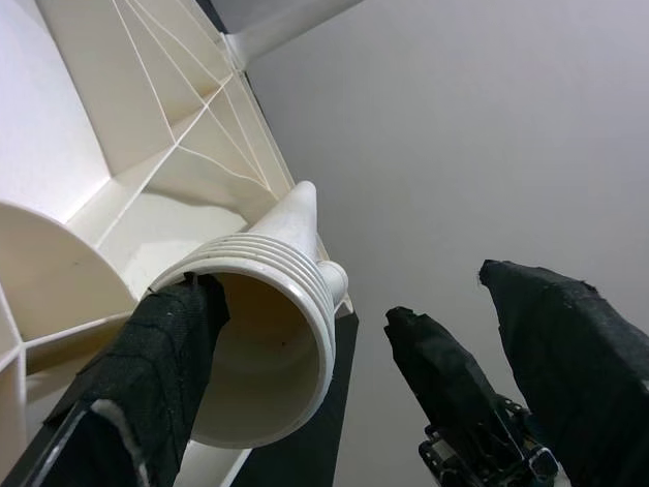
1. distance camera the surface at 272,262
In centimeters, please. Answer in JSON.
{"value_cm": 9.3}
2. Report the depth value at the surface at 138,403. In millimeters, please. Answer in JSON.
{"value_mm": 62}
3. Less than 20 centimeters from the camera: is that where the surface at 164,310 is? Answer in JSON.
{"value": true}
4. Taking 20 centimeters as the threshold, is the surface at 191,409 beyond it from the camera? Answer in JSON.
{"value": false}
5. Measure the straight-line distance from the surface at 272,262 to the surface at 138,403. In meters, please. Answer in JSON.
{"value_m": 0.040}
